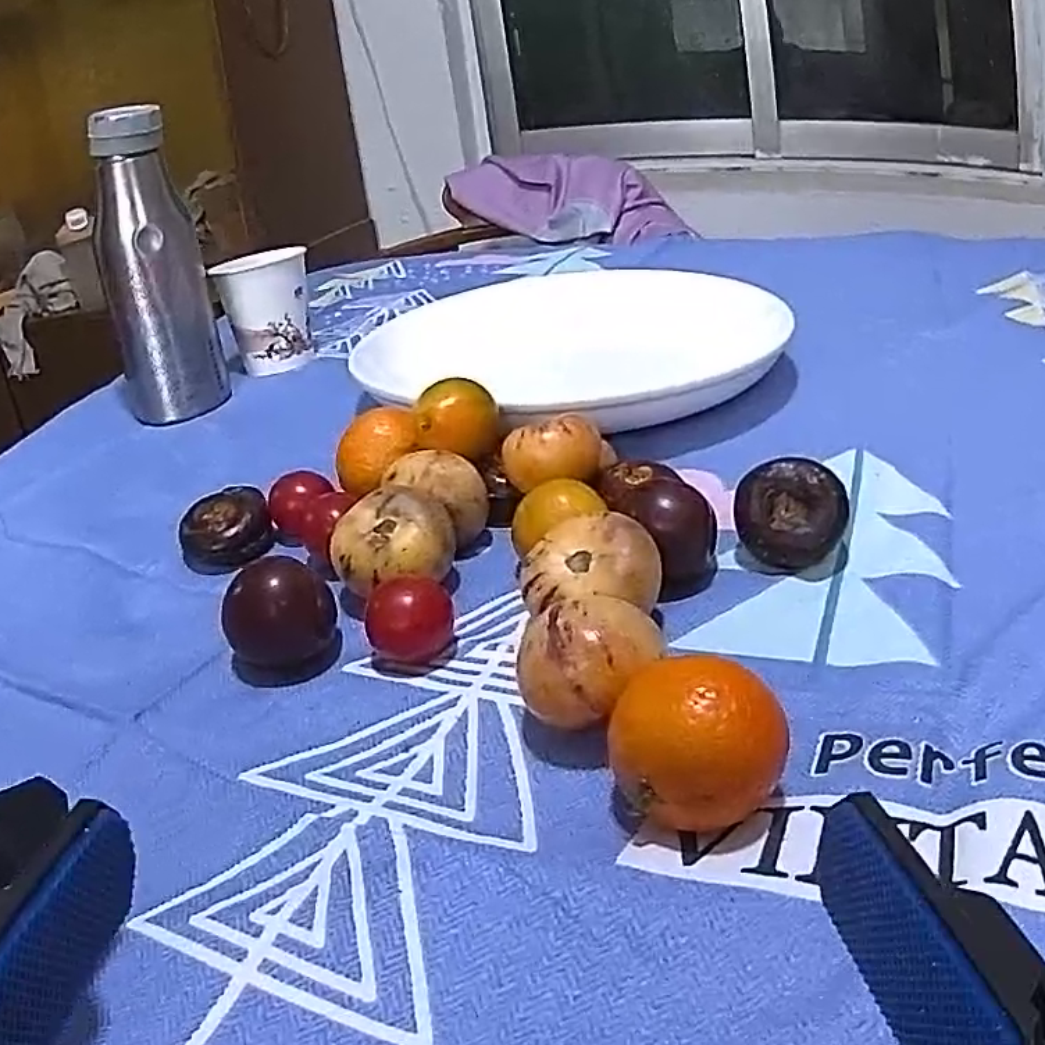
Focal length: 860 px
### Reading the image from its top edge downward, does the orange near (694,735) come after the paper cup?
yes

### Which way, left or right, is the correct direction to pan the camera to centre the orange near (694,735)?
right

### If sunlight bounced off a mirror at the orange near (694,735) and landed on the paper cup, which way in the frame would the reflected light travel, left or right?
left

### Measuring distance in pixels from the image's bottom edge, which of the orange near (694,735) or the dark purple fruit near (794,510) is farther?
the dark purple fruit

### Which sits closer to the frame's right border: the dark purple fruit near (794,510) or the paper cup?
the dark purple fruit

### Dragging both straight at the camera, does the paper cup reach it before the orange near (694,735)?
no

